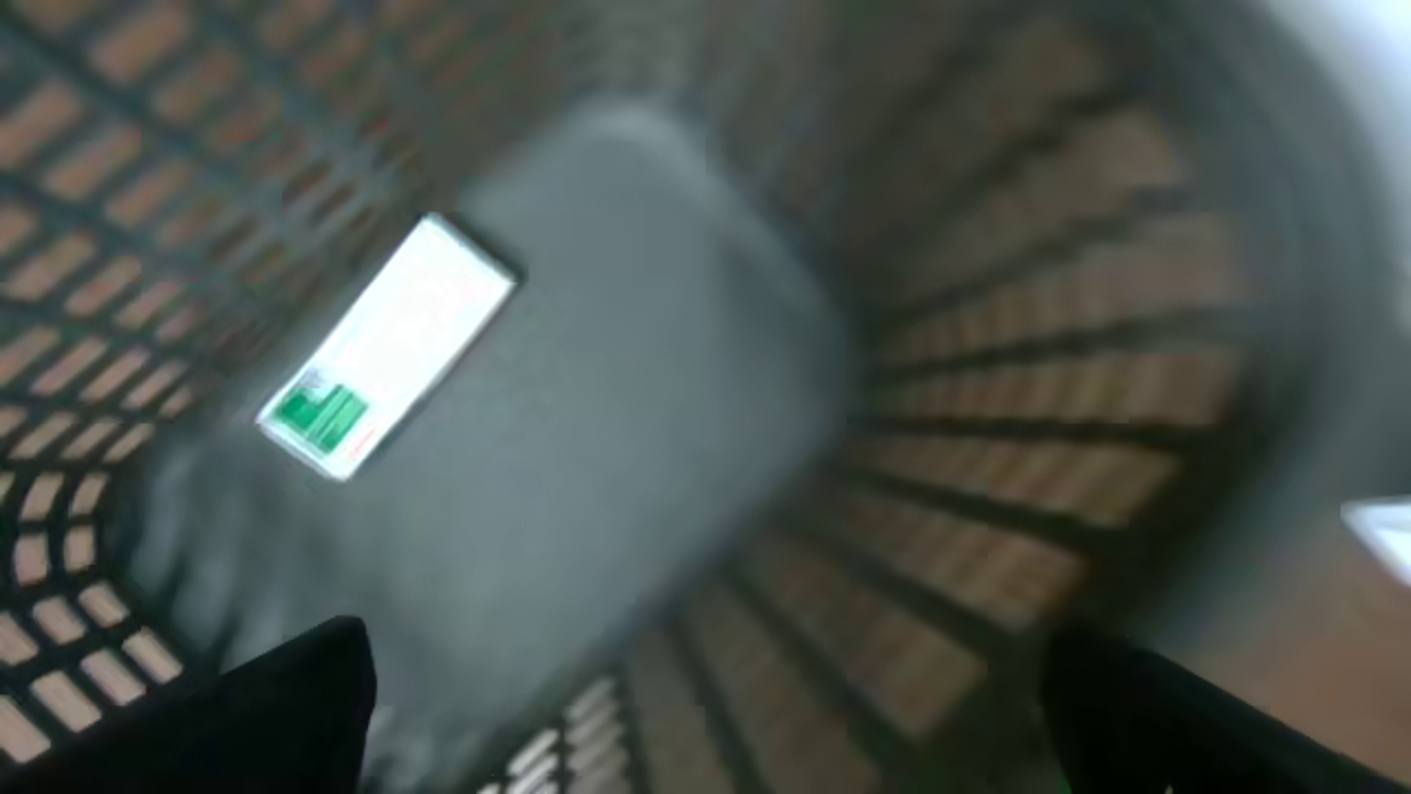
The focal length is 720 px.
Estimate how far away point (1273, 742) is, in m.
0.06
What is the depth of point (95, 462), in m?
0.32
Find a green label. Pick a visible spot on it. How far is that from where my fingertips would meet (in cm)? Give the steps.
Where the fingertips would meet: at (704, 651), depth ≈ 9.5 cm
Green label: at (320, 409), depth ≈ 35.5 cm
Ahead = object depth − fingertip depth = 35.5 − 9.5 = 26.0 cm
Right of the fingertips ≈ -19.4 cm
Down from the fingertips ≈ -2.8 cm
Total distance = √(ahead² + right² + down²) = √(26.0² + (-19.4)² + (-2.8)²) = 32.6 cm
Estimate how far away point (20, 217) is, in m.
0.20
